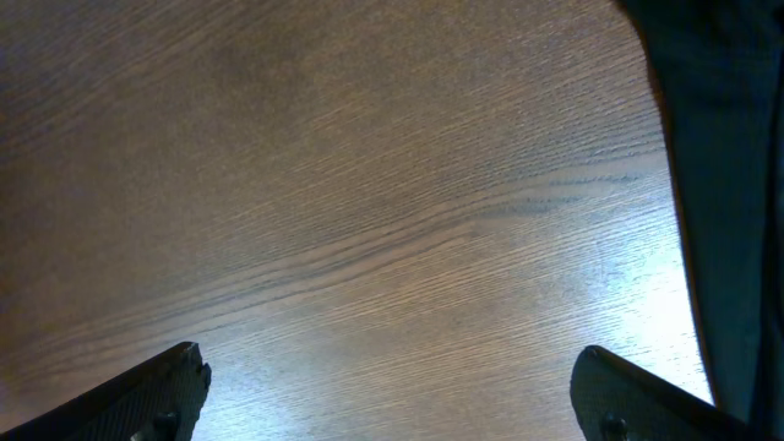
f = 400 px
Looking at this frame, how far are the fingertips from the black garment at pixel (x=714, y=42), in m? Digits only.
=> 0.228
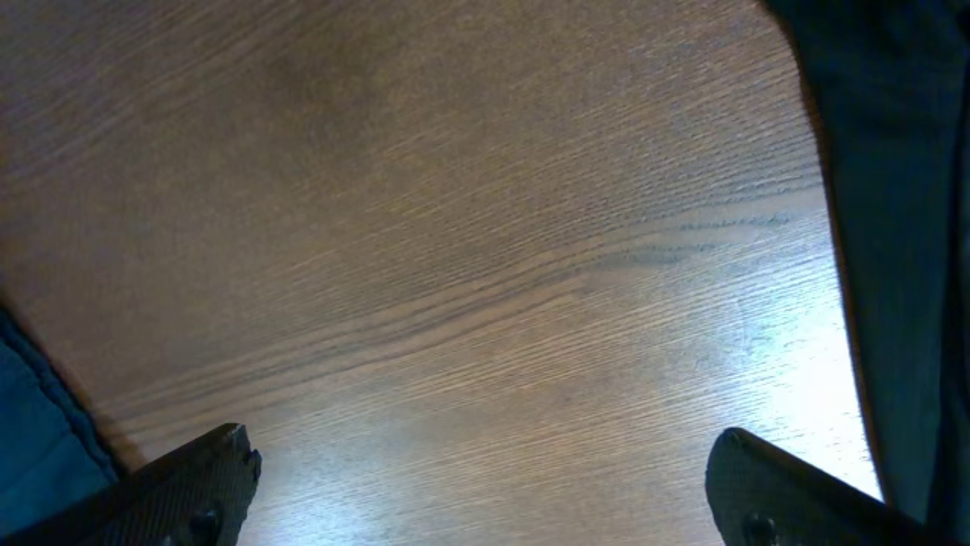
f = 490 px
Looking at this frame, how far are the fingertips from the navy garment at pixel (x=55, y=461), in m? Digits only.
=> 0.380
